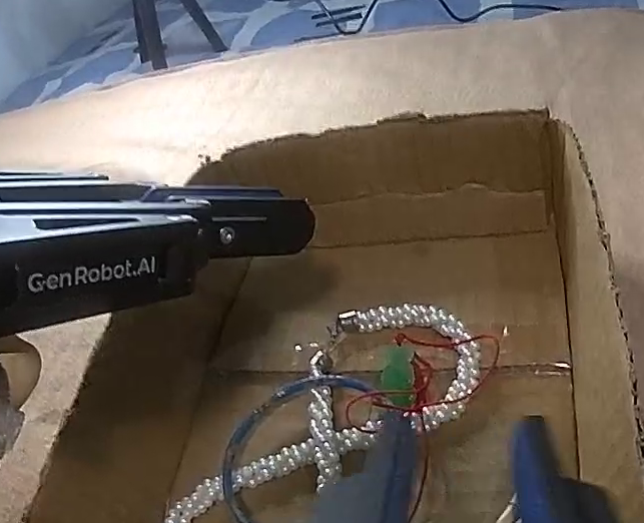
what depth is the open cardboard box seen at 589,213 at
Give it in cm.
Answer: 19.7 centimetres
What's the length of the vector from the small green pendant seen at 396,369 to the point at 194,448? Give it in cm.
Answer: 8.9 centimetres
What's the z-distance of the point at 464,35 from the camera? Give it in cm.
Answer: 47.9 centimetres
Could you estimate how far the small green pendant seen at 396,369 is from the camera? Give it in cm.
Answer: 23.5 centimetres
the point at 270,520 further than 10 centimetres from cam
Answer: Yes
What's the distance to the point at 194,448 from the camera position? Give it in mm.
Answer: 243 millimetres
